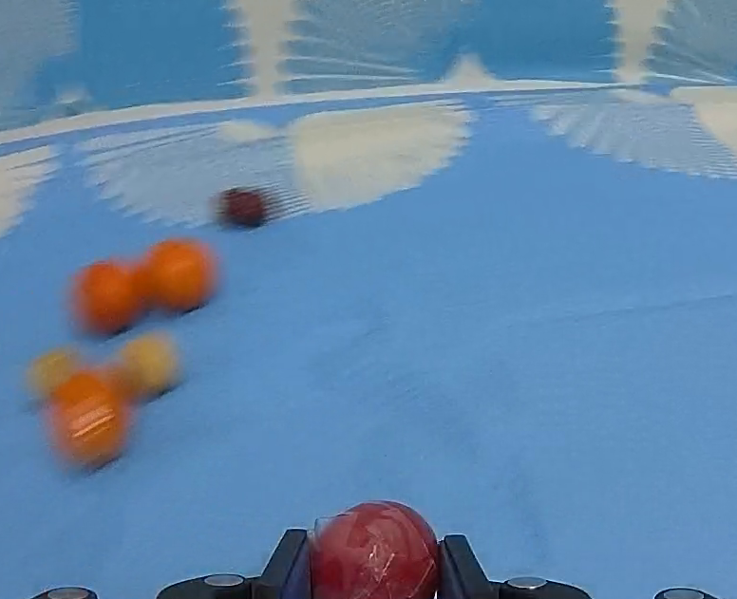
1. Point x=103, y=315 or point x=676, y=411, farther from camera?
point x=103, y=315
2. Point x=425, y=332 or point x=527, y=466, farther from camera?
point x=425, y=332
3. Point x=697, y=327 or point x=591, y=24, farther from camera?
point x=591, y=24
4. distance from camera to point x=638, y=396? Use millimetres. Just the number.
279
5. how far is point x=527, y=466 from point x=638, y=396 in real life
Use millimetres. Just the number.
64
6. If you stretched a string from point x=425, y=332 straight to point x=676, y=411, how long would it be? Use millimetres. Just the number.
115
